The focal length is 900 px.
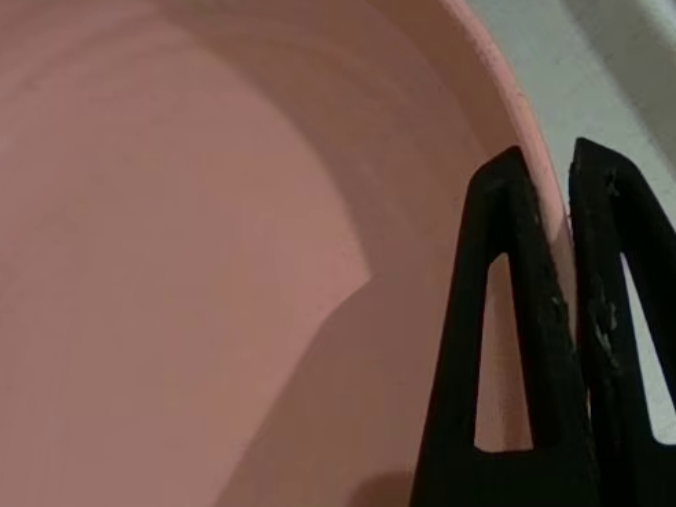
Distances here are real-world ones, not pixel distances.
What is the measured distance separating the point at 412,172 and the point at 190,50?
0.060 metres

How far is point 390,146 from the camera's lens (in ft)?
0.525

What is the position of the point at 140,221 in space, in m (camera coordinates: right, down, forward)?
(-0.039, -0.007, 0.193)

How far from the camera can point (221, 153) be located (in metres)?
0.186

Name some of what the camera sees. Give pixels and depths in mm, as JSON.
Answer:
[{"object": "pink plate", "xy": [48, 291], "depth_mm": 198}]

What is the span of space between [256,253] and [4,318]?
5.6 centimetres

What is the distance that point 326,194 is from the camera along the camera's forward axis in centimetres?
17.1

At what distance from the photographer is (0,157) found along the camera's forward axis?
208mm

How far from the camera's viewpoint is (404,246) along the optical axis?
15.7 cm

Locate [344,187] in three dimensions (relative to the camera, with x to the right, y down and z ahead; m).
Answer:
(0.002, -0.012, 0.169)

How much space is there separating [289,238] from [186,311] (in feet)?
0.086

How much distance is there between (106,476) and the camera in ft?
0.589

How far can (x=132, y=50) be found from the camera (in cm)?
19.6

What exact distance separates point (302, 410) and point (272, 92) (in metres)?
0.061

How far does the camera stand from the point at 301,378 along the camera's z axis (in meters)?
0.167
